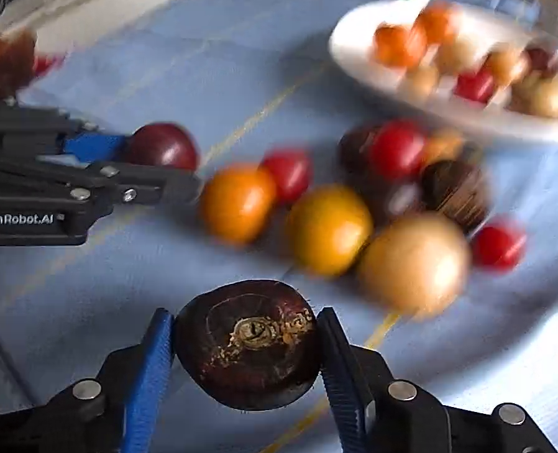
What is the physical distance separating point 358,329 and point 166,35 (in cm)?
44.7

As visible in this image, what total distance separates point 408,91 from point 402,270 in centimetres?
12.9

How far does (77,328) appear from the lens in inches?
6.53

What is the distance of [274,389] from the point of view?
104mm

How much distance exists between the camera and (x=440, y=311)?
16.0 cm

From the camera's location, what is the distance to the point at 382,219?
17.6cm

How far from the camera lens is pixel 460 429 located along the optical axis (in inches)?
2.72

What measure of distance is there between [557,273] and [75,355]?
0.815 ft

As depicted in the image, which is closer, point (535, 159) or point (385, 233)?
point (385, 233)

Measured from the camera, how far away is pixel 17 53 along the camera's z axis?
0.570m

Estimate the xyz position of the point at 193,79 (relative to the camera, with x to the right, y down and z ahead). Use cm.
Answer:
(-8.0, -14.1, 34.1)

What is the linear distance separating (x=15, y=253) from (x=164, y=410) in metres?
0.152

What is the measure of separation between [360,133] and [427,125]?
0.062 meters

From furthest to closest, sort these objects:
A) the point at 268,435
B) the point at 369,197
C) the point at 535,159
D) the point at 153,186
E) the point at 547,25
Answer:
the point at 547,25 → the point at 535,159 → the point at 369,197 → the point at 153,186 → the point at 268,435

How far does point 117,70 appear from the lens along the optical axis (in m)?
0.382

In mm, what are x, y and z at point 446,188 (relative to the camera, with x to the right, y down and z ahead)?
(83, -18, 176)

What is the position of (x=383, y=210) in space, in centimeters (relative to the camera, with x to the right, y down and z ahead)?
(4.9, -0.7, 17.5)

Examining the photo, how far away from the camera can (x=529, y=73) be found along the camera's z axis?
0.282m

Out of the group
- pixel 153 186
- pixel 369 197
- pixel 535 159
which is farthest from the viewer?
pixel 535 159

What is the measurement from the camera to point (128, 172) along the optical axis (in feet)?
0.484

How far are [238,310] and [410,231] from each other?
86 mm

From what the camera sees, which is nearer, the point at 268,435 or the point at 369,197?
the point at 268,435
